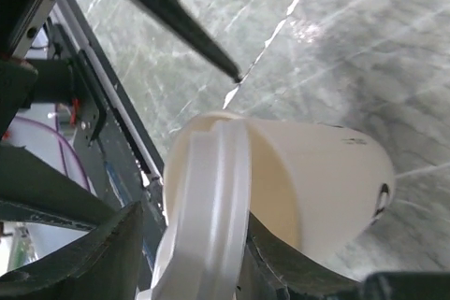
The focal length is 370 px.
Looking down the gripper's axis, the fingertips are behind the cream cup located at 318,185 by 11 millimeters.
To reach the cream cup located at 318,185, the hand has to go right.
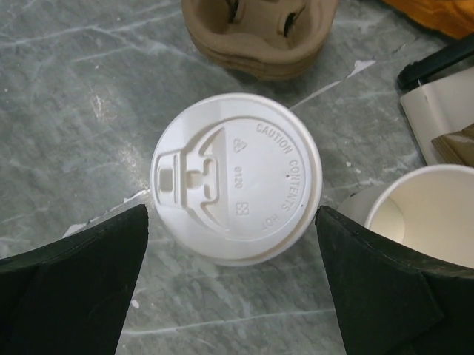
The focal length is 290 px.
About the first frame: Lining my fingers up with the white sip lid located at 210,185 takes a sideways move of 9 millimeters to the right.
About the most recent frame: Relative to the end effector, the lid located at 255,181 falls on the right.
